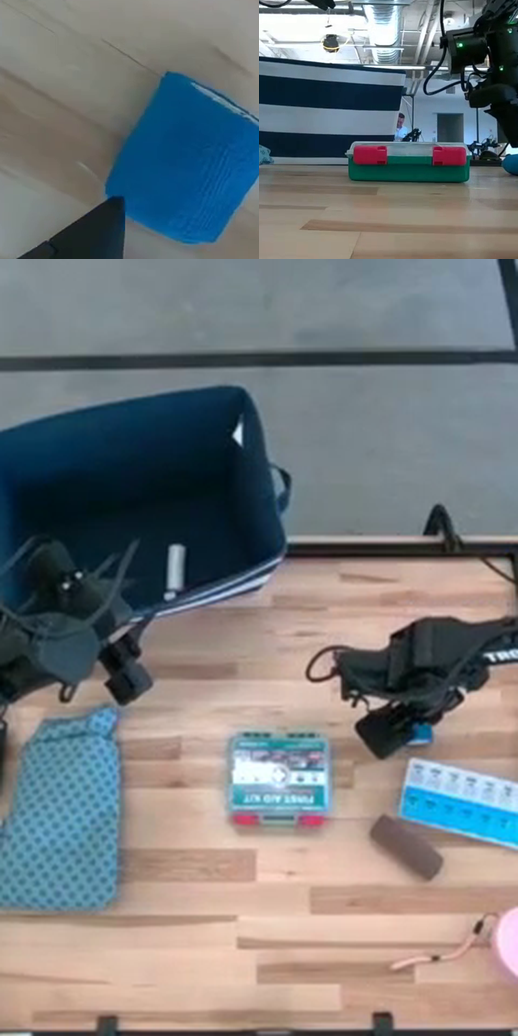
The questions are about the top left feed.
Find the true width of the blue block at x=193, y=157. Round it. ~5 cm
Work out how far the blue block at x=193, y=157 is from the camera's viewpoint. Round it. ~12 cm
